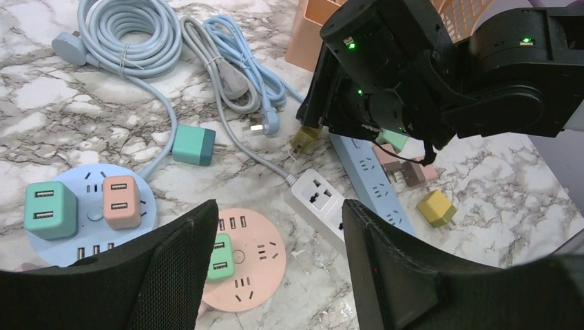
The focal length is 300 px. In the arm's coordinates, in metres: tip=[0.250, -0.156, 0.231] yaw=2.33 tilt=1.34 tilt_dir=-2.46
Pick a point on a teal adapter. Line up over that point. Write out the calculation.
Teal adapter: pixel (193, 145)
Where the gripper would land: (231, 255)
Gap right in the image: about -0.050 m
Gap up in the image: about 0.132 m
Image right, in the arm's axes = (cos(yaw), sin(yaw)) = (cos(2.33), sin(2.33)) = (-0.688, 0.725)
Image up, in the arm's axes = (-sin(yaw), cos(yaw)) = (-0.725, -0.688)
Move = gap right * image right + gap up * image up = -0.050 * (-0.688, 0.725) + 0.132 * (-0.725, -0.688) = (-0.061, -0.127) m
Goal = tip + move = (0.250, -0.156) + (-0.061, -0.127) = (0.189, -0.283) m
Length of the move = sqrt((-0.061)^2 + (-0.127)^2) = 0.141 m
Lined up already (within 0.02 m)? 0.141 >= 0.02, so no
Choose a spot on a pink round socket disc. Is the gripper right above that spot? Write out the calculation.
Pink round socket disc: pixel (248, 258)
Where the gripper would land: (231, 255)
Gap right in the image: about 0.024 m
Gap up in the image: about 0.006 m
Image right, in the arm's axes = (cos(yaw), sin(yaw)) = (cos(2.33), sin(2.33)) = (-0.688, 0.725)
Image up, in the arm's axes = (-sin(yaw), cos(yaw)) = (-0.725, -0.688)
Move = gap right * image right + gap up * image up = 0.024 * (-0.688, 0.725) + 0.006 * (-0.725, -0.688) = (-0.021, 0.013) m
Goal = tip + move = (0.250, -0.156) + (-0.021, 0.013) = (0.229, -0.143) m
Length of the move = sqrt((-0.021)^2 + 0.013^2) = 0.025 m
Lined up (within 0.02 m)? 0.025 >= 0.02, so no
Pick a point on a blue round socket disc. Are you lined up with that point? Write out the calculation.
Blue round socket disc: pixel (82, 206)
Where the gripper would land: (231, 255)
Gap right in the image: about -0.141 m
Gap up in the image: about 0.044 m
Image right, in the arm's axes = (cos(yaw), sin(yaw)) = (cos(2.33), sin(2.33)) = (-0.688, 0.725)
Image up, in the arm's axes = (-sin(yaw), cos(yaw)) = (-0.725, -0.688)
Move = gap right * image right + gap up * image up = -0.141 * (-0.688, 0.725) + 0.044 * (-0.725, -0.688) = (0.065, -0.132) m
Goal = tip + move = (0.250, -0.156) + (0.065, -0.132) = (0.315, -0.288) m
Length of the move = sqrt(0.065^2 + (-0.132)^2) = 0.147 m
Lined up (within 0.02 m)? 0.147 >= 0.02, so no
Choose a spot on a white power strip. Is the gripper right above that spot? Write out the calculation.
White power strip: pixel (320, 203)
Where the gripper would land: (231, 255)
Gap right in the image: about 0.110 m
Gap up in the image: about 0.079 m
Image right, in the arm's axes = (cos(yaw), sin(yaw)) = (cos(2.33), sin(2.33)) = (-0.688, 0.725)
Image up, in the arm's axes = (-sin(yaw), cos(yaw)) = (-0.725, -0.688)
Move = gap right * image right + gap up * image up = 0.110 * (-0.688, 0.725) + 0.079 * (-0.725, -0.688) = (-0.133, 0.025) m
Goal = tip + move = (0.250, -0.156) + (-0.133, 0.025) = (0.117, -0.131) m
Length of the move = sqrt((-0.133)^2 + 0.025^2) = 0.135 m
Lined up (within 0.02 m)? 0.135 >= 0.02, so no
